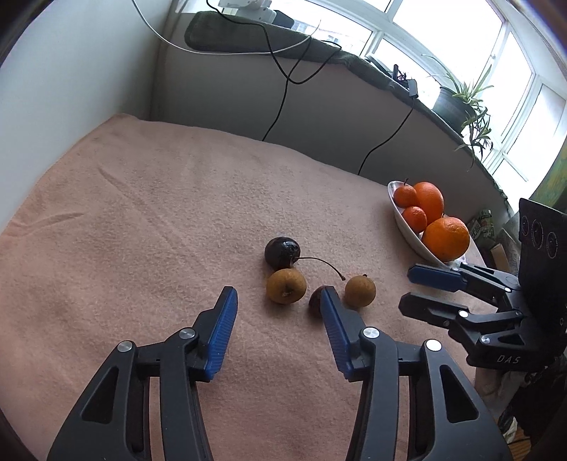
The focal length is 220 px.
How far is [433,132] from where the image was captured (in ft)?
1.368

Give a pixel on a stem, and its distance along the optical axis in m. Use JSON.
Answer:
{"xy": [320, 260], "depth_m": 0.192}

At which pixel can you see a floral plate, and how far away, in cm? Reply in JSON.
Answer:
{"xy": [407, 231], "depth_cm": 24.0}

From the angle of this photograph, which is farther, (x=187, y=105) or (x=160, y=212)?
(x=187, y=105)

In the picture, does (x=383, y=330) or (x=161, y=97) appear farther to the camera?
(x=161, y=97)

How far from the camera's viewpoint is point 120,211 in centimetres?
14.6

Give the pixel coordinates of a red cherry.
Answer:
(315, 301)

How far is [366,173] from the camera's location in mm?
506

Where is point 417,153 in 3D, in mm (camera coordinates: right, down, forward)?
(370, -218, 466)

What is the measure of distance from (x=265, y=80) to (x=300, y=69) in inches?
2.77

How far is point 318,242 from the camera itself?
8.07 inches

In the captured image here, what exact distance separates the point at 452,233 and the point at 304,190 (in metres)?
0.199

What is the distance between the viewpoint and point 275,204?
0.218 metres

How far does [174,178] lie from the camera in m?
0.193

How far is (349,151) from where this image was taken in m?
0.460

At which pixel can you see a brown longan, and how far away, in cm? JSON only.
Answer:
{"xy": [286, 285], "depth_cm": 14.2}

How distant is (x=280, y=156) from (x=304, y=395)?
27.4 cm

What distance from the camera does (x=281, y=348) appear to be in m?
0.127

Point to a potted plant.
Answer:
(457, 103)

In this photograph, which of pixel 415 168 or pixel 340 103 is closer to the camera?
pixel 340 103

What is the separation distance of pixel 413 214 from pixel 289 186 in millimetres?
173

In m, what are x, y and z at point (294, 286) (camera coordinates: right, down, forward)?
(0.010, 0.035, 0.143)
